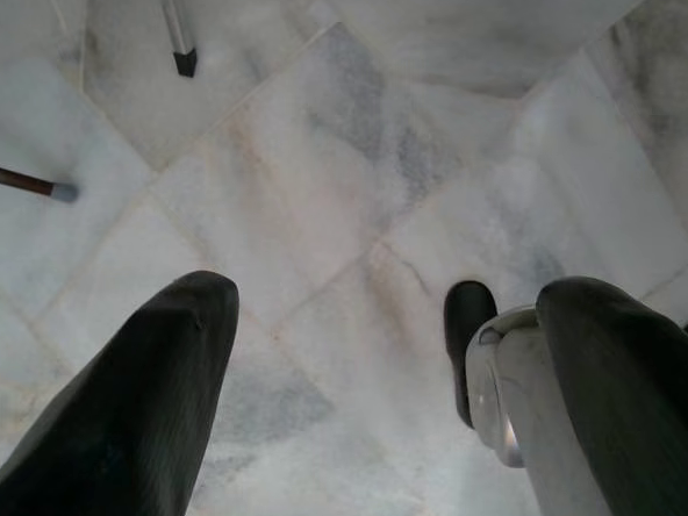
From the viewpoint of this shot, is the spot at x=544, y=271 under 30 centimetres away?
no

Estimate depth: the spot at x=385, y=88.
Around 63.1 centimetres.

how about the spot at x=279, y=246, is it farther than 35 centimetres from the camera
yes

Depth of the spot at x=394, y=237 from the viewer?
The spot at x=394, y=237 sits about 63.0 centimetres away.

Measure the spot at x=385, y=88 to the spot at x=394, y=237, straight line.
About 20.1 centimetres apart.

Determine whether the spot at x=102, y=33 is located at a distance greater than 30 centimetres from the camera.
yes

